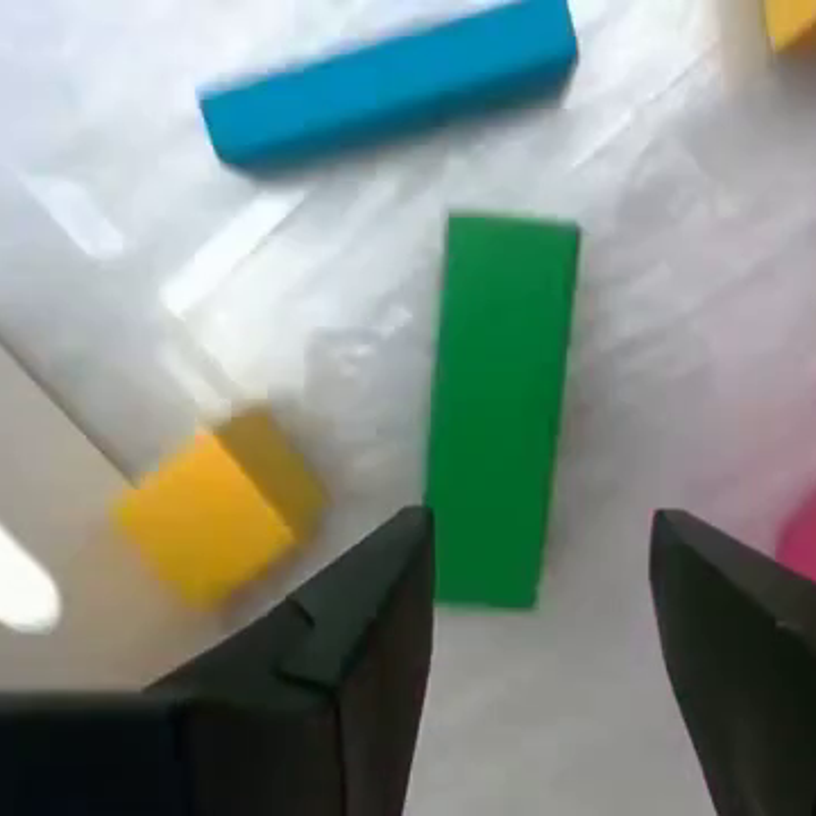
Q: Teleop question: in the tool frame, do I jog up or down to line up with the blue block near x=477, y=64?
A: up
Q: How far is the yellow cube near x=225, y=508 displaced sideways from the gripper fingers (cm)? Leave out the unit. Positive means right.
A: -6.3
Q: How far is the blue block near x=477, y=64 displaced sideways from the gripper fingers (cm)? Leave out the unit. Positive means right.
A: -1.1
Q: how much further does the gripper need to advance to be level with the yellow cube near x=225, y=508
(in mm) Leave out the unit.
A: 40
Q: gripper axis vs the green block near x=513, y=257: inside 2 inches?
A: Yes.
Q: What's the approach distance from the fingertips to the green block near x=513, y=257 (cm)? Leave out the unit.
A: 6.0
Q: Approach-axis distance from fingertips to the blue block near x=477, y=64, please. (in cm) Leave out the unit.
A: 6.3
